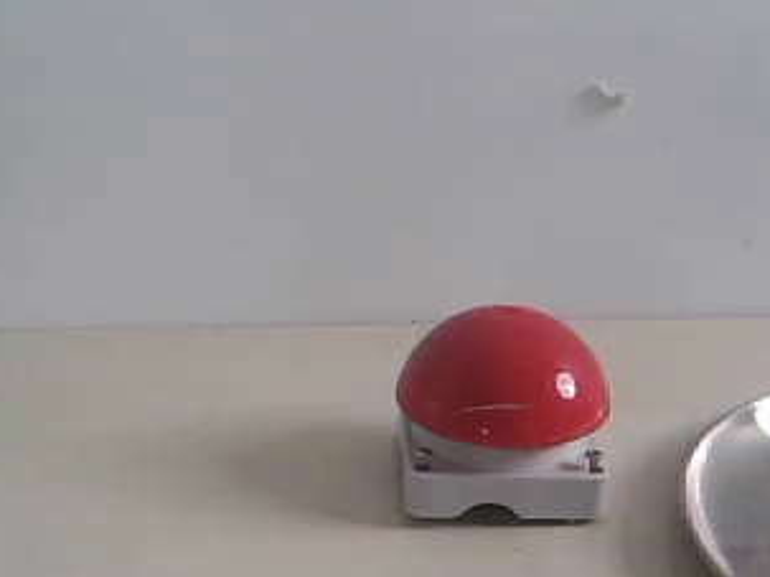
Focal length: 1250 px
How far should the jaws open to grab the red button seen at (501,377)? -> roughly 8.8 cm
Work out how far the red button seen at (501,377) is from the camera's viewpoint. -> roughly 51.9 cm
